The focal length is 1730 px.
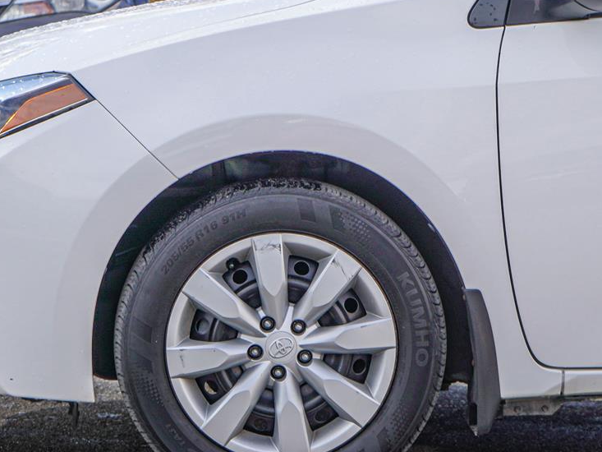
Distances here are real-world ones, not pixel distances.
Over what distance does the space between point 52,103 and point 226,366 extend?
0.71m

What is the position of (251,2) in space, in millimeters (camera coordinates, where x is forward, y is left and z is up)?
(4152, 119, 540)

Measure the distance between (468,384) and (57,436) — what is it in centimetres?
120

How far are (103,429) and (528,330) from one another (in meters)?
1.34

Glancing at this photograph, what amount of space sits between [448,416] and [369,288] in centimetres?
111

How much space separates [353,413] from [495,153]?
670 millimetres

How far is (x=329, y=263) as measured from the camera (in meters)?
3.89

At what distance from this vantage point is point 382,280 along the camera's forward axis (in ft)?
12.8

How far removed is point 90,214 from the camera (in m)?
3.86

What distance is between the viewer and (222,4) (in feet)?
13.7

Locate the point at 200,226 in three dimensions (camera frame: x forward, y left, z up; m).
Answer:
(3.87, 0.22, 0.00)

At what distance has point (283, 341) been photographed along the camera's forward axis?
3.90 m

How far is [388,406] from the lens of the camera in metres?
3.95

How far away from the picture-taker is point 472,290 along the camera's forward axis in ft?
12.8

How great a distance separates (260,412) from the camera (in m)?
3.95

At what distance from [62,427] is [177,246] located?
3.53 ft

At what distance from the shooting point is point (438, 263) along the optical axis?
398 cm

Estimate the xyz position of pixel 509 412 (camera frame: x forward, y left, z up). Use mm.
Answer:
(4092, -493, -439)
